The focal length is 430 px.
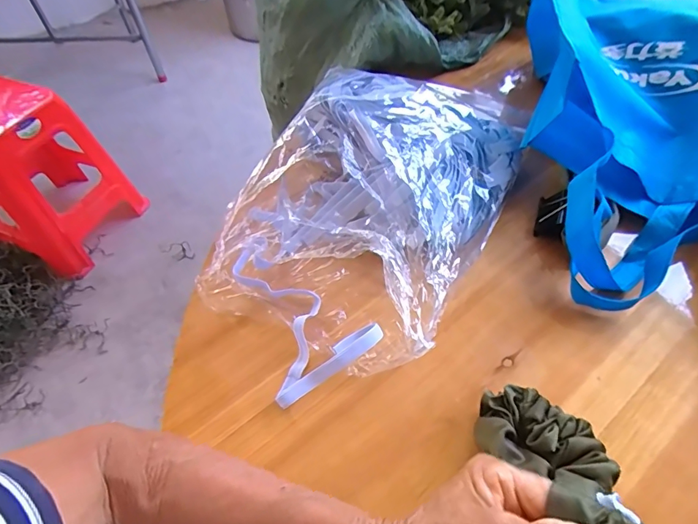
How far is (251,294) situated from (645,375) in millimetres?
343

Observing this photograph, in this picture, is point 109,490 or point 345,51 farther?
point 345,51

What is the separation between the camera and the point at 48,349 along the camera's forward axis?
123.0 cm

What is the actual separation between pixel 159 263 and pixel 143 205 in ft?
0.928

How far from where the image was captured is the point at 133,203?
149.8cm

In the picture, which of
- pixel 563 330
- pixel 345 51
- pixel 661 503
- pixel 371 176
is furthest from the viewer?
pixel 345 51

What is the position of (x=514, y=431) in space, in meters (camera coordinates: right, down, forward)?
(0.115, 0.117, 0.298)

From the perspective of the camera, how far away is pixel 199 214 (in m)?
1.476

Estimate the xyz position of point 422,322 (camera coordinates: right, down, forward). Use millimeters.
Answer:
(52, 42, 301)

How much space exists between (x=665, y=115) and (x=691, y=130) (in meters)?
0.030

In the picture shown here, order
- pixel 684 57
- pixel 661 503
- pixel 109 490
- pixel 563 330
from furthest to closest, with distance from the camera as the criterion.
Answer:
pixel 684 57 → pixel 563 330 → pixel 661 503 → pixel 109 490

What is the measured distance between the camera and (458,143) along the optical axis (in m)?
0.425

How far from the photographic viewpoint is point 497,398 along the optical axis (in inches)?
12.39

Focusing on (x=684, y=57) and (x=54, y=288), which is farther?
(x=54, y=288)

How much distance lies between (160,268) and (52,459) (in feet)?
4.023

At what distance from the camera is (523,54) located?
64.7 centimetres

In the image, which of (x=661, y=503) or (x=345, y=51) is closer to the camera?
(x=661, y=503)

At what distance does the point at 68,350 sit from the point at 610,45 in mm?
1421

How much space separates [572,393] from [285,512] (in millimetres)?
242

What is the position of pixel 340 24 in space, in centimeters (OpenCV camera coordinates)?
(-1.3, -34.8, 63.9)

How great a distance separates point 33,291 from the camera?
4.331 feet

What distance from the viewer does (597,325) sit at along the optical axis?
1.243ft

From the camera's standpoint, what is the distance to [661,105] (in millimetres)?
481
